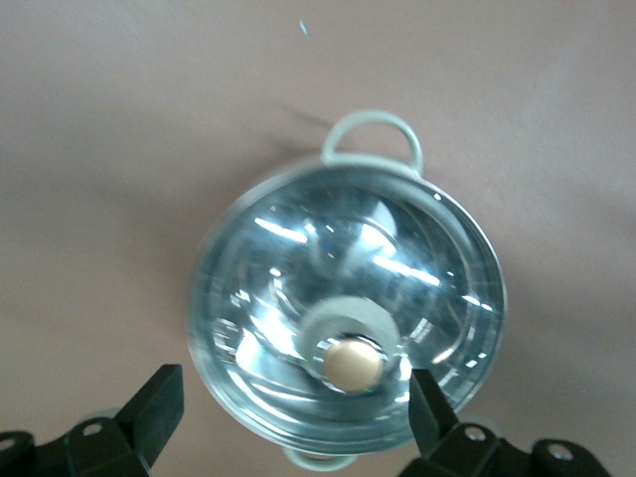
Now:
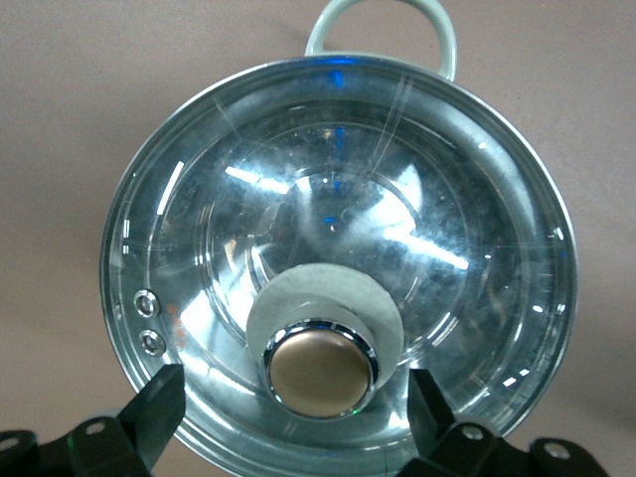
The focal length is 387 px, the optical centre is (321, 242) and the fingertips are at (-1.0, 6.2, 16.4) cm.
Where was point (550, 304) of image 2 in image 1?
[488, 311]
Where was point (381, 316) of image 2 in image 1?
[383, 328]
